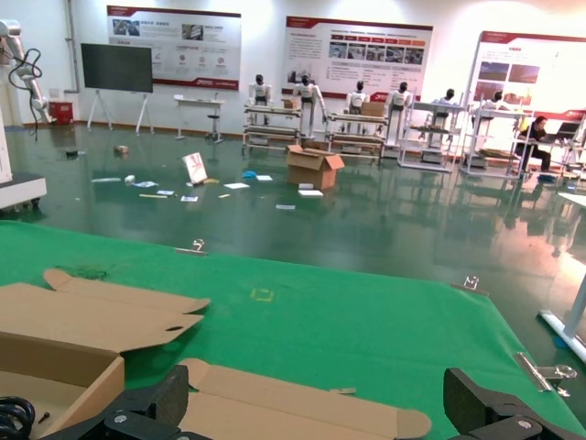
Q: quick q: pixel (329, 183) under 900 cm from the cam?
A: Yes.
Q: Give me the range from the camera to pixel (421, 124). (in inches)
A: 221.6 in.
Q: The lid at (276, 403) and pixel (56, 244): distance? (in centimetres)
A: 64.8 cm.
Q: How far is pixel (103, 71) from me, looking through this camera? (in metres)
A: 6.093 m.
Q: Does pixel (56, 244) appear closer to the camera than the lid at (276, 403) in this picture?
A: No.
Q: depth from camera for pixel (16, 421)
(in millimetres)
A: 348 mm.
